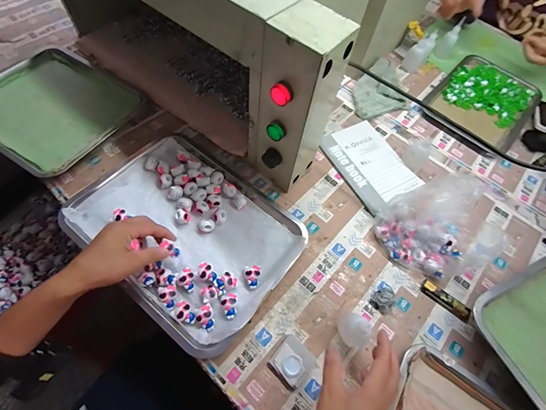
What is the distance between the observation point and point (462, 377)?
0.408 metres

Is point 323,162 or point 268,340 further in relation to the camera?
point 323,162

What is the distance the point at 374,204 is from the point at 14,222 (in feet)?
2.731

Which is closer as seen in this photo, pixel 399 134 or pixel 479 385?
pixel 479 385

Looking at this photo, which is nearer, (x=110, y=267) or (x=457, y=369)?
(x=110, y=267)

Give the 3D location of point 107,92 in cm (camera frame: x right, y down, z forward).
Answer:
(-36.7, -24.8, 63.2)

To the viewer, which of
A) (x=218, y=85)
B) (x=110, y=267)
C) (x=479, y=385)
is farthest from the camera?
(x=218, y=85)

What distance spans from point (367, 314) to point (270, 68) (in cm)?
38.9

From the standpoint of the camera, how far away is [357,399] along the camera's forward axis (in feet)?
1.009

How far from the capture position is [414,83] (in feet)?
2.382

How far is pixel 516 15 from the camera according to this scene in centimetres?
80.4

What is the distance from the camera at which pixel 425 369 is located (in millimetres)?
417

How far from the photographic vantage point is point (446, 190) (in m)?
0.462

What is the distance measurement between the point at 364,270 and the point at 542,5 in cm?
87.9

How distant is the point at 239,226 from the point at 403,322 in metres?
0.306

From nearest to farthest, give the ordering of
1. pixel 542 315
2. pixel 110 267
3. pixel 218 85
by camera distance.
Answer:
pixel 110 267, pixel 542 315, pixel 218 85

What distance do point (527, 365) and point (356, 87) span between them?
23.36 inches

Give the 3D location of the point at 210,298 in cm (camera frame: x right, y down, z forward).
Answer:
(-9.1, 13.5, 41.6)

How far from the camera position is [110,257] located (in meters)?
0.353

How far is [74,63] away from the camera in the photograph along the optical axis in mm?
632

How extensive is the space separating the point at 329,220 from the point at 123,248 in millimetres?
335

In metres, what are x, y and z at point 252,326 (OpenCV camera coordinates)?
(-0.030, 0.181, 0.424)

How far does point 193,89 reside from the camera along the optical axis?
0.626 m
